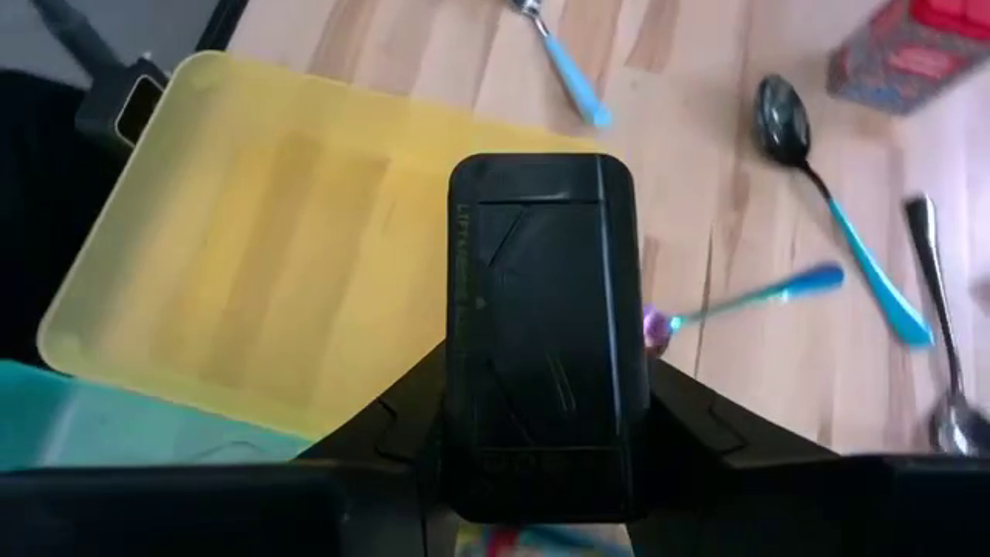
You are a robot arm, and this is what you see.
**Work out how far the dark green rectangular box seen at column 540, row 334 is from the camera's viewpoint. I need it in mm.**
about 76 mm

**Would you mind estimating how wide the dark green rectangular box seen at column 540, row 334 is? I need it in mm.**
about 30 mm

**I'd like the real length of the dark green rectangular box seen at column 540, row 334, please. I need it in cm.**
about 5.6 cm

